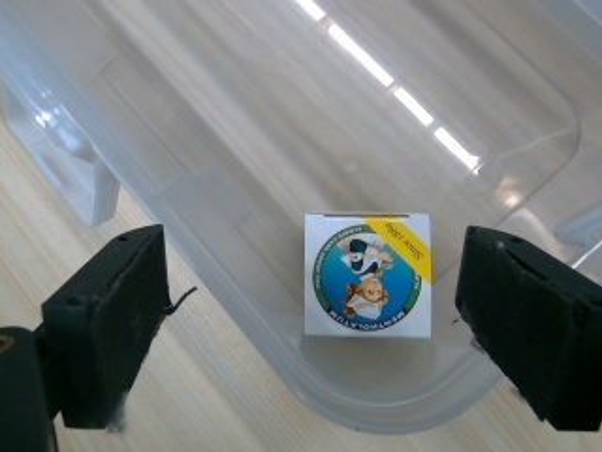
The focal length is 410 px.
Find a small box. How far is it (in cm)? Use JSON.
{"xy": [367, 249], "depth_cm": 14.7}
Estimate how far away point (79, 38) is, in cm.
23.9
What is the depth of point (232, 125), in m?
0.226
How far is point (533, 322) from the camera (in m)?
0.073
